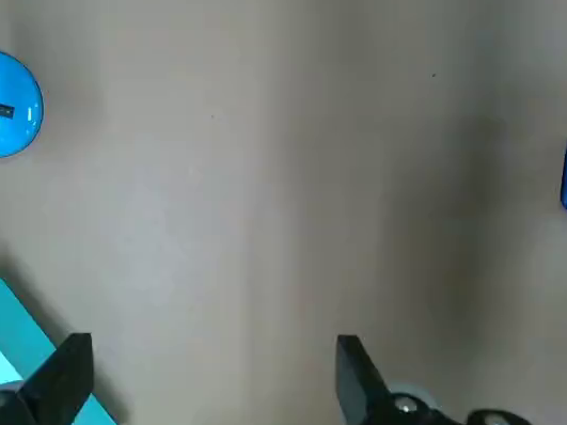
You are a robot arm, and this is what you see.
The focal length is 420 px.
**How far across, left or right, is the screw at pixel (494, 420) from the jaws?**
right by 0.065 meters

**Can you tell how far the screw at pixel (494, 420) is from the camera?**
about 0.090 meters

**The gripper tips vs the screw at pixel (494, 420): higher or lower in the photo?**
higher

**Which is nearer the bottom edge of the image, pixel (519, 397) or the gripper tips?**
pixel (519, 397)

